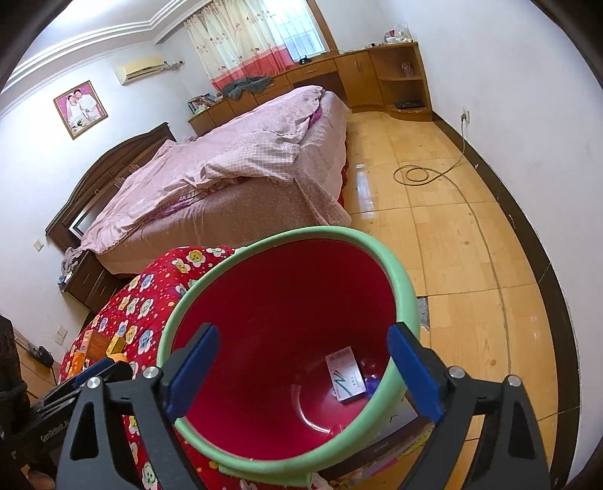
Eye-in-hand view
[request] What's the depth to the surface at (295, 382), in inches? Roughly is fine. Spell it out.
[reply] fourteen inches
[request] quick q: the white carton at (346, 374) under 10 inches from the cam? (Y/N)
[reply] N
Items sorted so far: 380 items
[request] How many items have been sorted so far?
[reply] A total of 380 items have been sorted so far.
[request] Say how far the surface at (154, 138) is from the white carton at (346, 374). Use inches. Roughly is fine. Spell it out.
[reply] one hundred twenty-seven inches
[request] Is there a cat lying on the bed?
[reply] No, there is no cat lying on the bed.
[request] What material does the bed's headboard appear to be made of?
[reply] Dark wood
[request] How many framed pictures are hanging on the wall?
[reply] One
